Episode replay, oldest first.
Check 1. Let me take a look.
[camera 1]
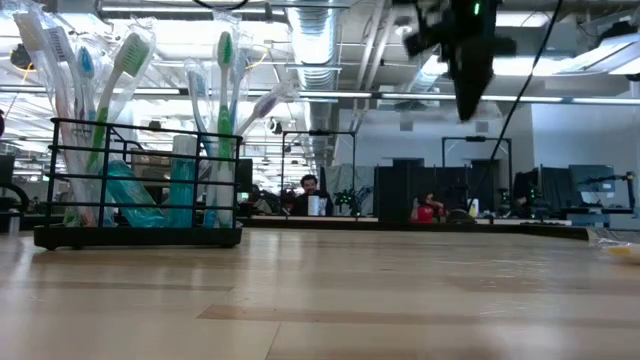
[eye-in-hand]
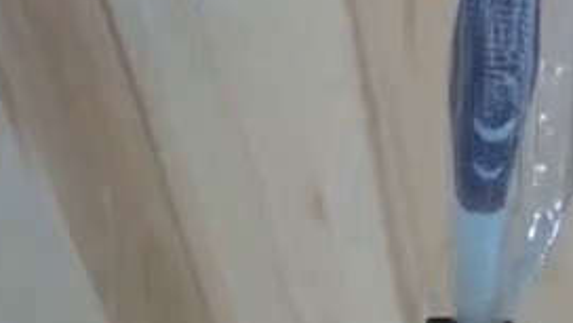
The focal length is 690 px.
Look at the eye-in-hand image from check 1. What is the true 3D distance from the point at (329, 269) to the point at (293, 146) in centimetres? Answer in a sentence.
Going straight from the point at (329, 269) to the point at (293, 146) covers 5.3 centimeters.
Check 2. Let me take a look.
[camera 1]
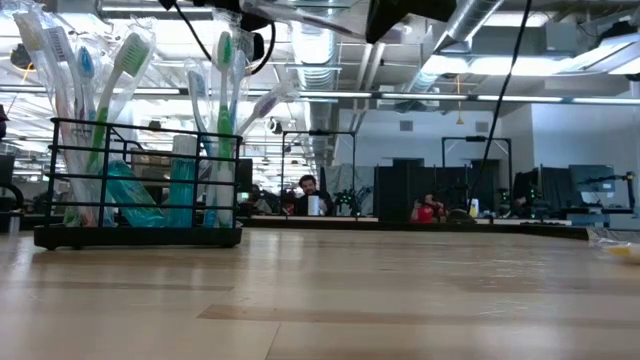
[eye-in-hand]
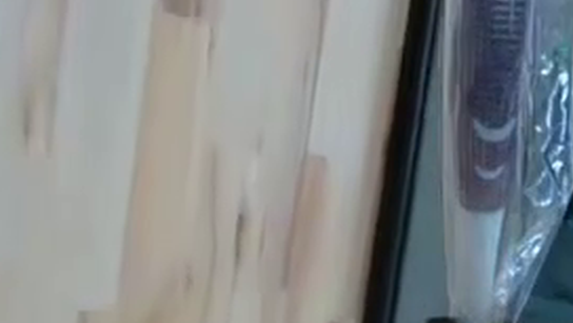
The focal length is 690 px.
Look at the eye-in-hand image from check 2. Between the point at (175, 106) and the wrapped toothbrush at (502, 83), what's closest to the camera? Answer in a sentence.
The point at (175, 106) and the wrapped toothbrush at (502, 83) differ in depth, and the closer of them is the wrapped toothbrush at (502, 83).
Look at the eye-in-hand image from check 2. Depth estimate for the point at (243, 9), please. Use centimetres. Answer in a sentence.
Relative to the camera, the point at (243, 9) sits at a depth of 39.9 centimeters.
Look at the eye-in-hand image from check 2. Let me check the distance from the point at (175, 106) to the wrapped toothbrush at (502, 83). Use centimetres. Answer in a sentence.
A straight line from the point at (175, 106) to the wrapped toothbrush at (502, 83) would be 29.6 centimeters long.
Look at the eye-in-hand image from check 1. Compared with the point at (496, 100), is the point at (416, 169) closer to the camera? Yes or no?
No.
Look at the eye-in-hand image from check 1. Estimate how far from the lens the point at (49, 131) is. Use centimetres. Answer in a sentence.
By my estimate, the point at (49, 131) is 23.9 centimeters from the camera.
